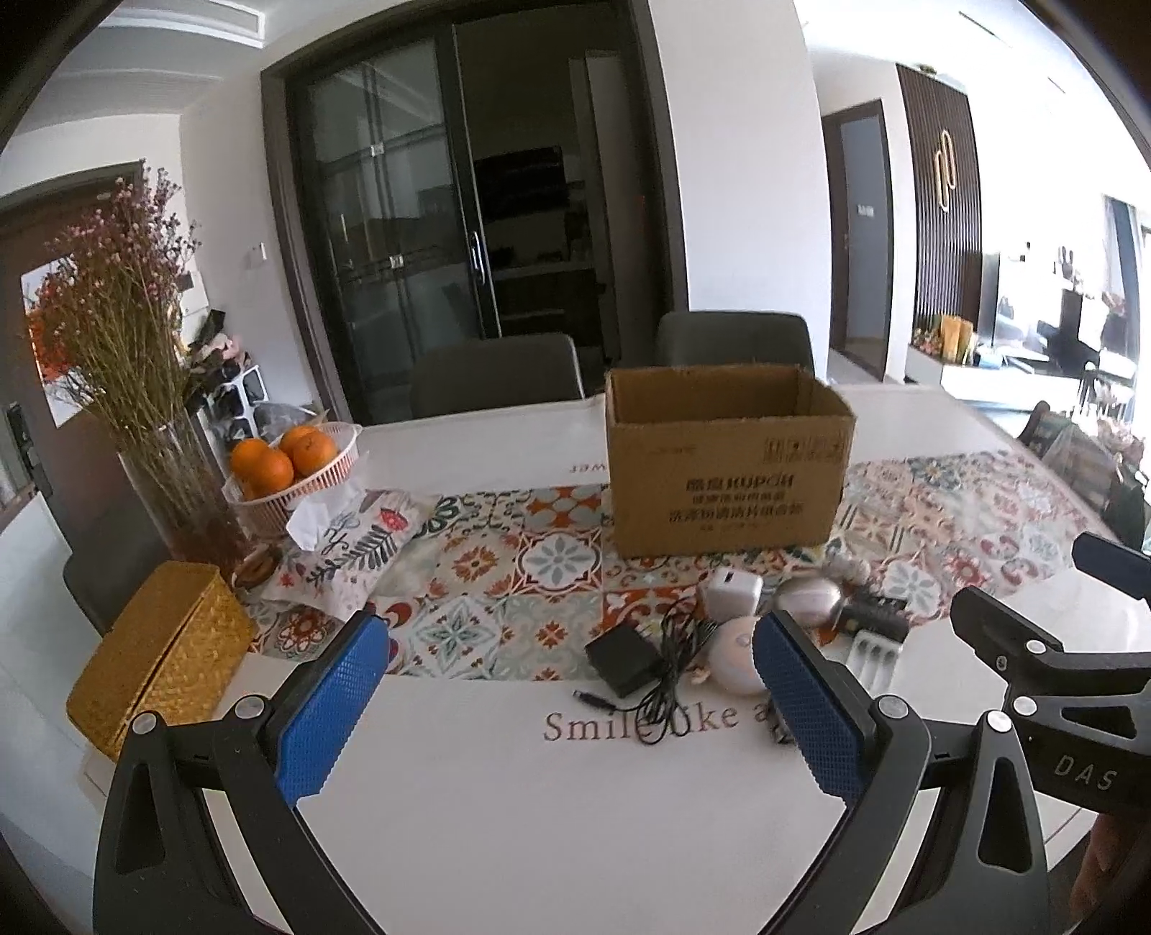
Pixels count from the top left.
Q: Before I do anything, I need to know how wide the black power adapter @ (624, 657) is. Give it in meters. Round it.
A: I'd put it at 0.05 m.
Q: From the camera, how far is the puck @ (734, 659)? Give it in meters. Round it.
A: The puck @ (734, 659) sits about 0.30 m away.
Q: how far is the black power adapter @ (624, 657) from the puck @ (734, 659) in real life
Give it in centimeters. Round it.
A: Estimated: 9 cm.
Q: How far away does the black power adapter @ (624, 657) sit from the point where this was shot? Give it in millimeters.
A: Around 325 mm.
